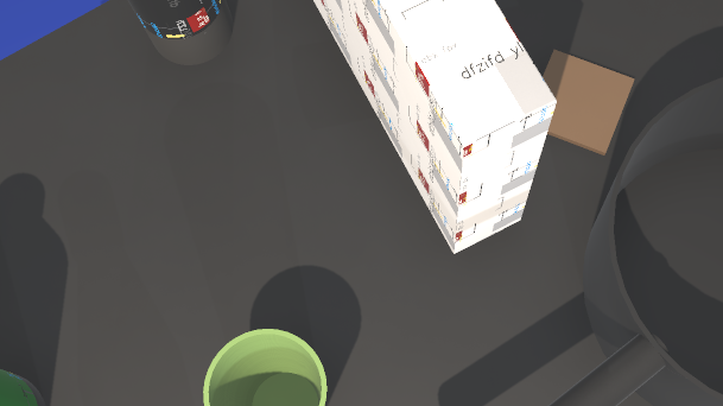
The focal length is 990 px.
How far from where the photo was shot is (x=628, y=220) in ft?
2.139

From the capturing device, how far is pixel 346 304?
651 mm

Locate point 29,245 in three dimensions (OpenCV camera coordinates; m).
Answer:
(-0.225, 0.029, 0.679)

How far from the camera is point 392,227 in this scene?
66.6cm

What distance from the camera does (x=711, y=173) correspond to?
658 millimetres

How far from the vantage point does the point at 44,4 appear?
1.814 meters

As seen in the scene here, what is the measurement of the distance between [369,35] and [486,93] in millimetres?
116

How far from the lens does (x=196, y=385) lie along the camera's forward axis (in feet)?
2.105

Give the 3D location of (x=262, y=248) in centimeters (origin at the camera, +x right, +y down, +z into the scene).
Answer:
(-6.6, 3.1, 66.7)

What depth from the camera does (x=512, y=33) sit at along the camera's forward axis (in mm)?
483

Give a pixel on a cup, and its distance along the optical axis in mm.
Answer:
(265,391), 634 mm

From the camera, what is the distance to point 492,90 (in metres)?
0.475

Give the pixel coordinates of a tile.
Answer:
(585, 101)
